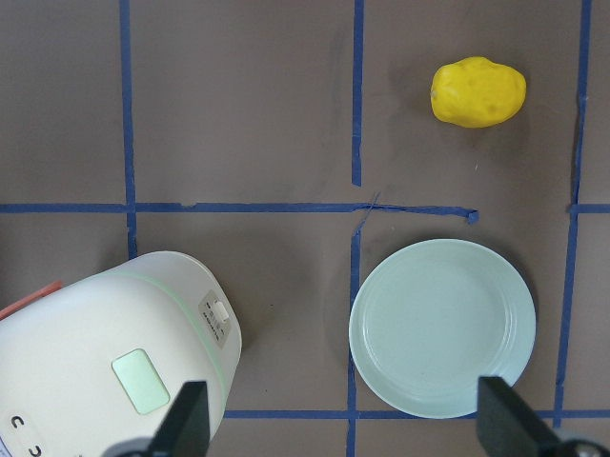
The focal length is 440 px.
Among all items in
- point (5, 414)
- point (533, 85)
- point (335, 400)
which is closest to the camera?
point (5, 414)

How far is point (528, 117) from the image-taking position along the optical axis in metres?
0.47

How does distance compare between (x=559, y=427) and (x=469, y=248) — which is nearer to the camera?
(x=469, y=248)

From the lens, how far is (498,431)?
0.13 metres

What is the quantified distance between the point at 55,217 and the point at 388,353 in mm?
395

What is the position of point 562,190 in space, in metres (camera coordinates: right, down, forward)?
(0.273, -0.038, 0.477)

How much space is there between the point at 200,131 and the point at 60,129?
14.9cm

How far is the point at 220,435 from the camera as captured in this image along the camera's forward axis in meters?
0.51

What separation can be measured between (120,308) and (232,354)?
129 millimetres

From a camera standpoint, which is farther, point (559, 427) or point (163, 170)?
point (559, 427)

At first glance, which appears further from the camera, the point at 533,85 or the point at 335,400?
the point at 335,400

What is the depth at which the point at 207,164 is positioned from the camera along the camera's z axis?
0.47m

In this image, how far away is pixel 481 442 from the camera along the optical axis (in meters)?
0.14

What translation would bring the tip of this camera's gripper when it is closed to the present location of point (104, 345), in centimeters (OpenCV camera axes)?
(-15.5, 2.3, 14.7)

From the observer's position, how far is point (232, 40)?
0.46 m

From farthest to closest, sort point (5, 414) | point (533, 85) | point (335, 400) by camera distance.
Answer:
1. point (335, 400)
2. point (533, 85)
3. point (5, 414)

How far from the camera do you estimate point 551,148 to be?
47.1 centimetres

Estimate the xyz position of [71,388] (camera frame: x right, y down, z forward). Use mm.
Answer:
(-168, 115, 307)

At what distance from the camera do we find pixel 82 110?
46.5 centimetres

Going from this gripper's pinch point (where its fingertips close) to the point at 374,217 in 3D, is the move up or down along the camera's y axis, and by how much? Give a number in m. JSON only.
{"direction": "up", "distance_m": 0.069}

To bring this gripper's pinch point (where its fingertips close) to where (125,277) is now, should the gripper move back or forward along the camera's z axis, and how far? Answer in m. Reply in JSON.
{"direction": "forward", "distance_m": 0.167}

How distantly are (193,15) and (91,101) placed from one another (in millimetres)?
139

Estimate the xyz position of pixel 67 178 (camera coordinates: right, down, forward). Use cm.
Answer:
(-26.3, -5.1, 47.4)

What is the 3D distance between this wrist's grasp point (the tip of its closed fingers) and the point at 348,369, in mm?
359

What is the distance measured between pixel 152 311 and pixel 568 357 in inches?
17.94

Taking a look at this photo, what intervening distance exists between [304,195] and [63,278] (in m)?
0.28

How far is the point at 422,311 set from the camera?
0.49m
